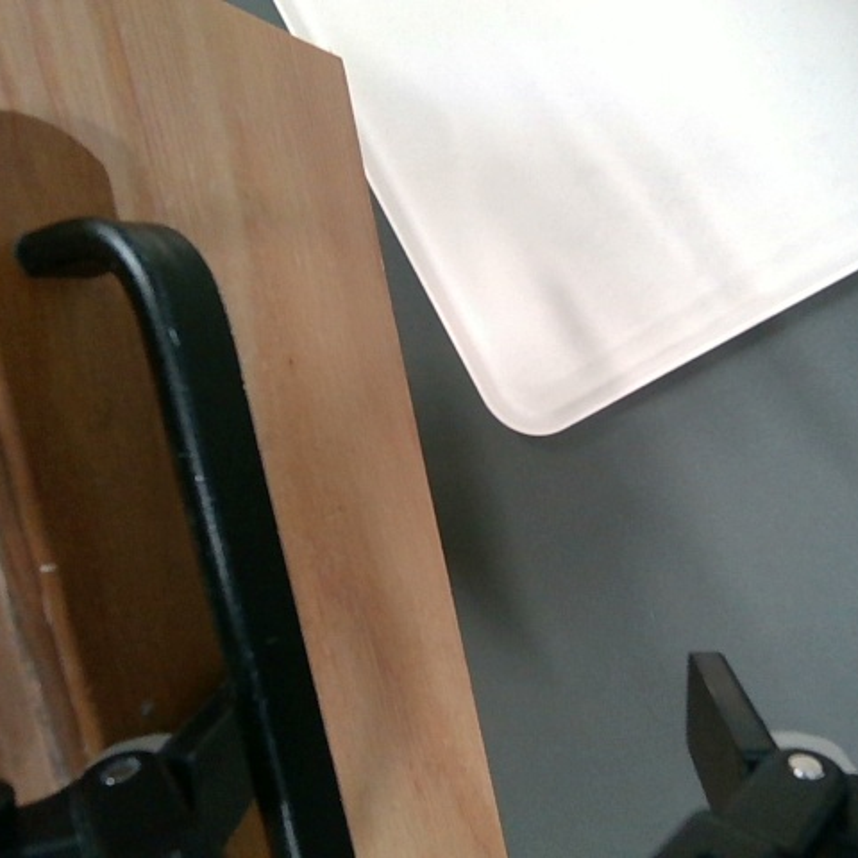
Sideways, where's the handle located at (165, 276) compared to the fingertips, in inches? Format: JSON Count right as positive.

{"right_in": -1.8}

